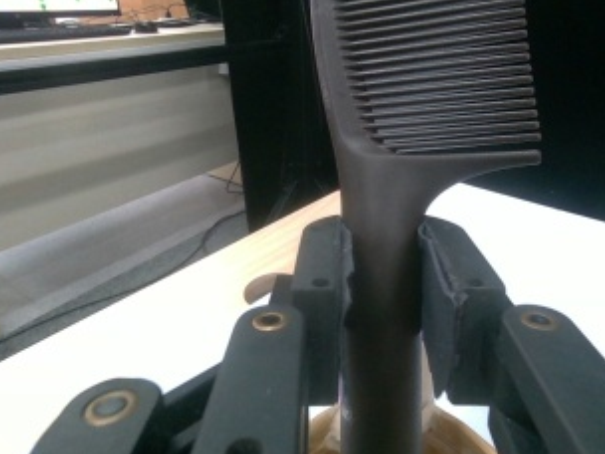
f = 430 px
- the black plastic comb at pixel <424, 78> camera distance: 0.087 metres
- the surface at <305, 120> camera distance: 1.311 metres
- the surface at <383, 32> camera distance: 0.090 metres
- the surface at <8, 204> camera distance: 1.171 metres
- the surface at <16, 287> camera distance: 1.417 metres
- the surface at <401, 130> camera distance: 0.086 metres
